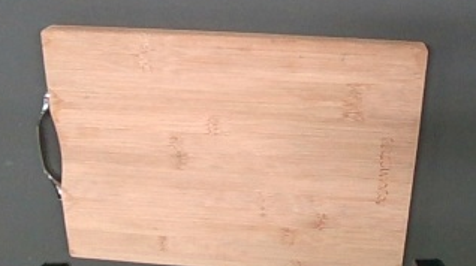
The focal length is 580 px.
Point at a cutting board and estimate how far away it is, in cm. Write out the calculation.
Location: (225, 151)
Edges: (59, 143), (413, 161)
Size in pixels = √((413 - 59)² + (161 - 143)²) = 354 px
True size ≈ 32.4 cm
Distance = focal length · true size / size in pixels = 580 · 32.4 / 354 = 53.1 cm
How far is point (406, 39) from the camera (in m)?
0.488
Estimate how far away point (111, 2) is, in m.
0.498
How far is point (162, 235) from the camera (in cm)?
56.4
